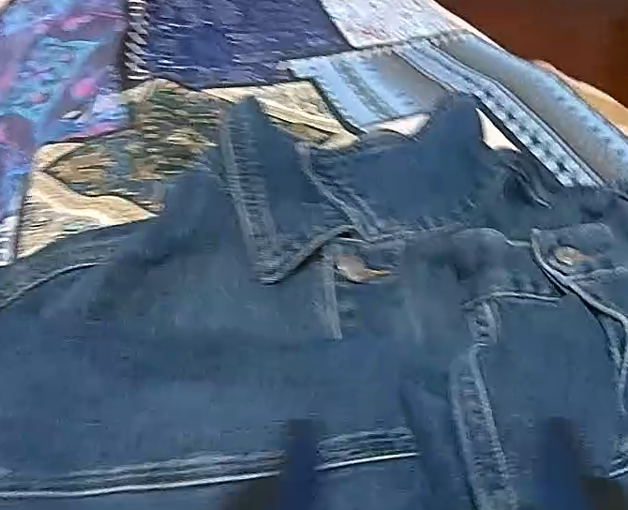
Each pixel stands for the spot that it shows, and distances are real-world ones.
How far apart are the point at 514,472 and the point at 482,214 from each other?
0.153 m

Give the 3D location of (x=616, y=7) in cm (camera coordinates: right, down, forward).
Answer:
(101.3, -89.9, 168.4)

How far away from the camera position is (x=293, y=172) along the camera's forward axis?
31.3 cm

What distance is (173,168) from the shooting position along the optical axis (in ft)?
1.120

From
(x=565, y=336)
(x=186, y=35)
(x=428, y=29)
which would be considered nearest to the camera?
(x=565, y=336)

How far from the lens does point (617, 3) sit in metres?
1.704

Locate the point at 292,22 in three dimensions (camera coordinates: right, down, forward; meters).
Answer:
(-0.028, -0.231, 0.543)

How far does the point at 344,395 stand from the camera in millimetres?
247

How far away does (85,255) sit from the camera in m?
0.281

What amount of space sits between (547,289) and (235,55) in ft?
1.129

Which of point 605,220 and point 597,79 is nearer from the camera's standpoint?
point 605,220

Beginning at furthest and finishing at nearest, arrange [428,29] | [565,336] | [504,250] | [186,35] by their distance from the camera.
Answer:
[428,29], [186,35], [504,250], [565,336]

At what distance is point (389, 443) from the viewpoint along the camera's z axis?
227 mm

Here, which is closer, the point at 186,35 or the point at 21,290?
the point at 21,290

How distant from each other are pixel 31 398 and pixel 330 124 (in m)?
0.293

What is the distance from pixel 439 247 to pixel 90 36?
36.4 centimetres

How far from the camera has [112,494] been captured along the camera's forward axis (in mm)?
216

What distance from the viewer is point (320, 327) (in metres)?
0.276

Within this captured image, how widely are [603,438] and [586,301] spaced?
0.081 metres

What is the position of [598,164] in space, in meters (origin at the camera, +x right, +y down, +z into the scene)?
(0.190, -0.064, 0.353)

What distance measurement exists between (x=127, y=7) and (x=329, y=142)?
23.5 cm

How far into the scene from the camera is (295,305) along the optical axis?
0.934ft

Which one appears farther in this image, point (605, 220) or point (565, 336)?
point (605, 220)
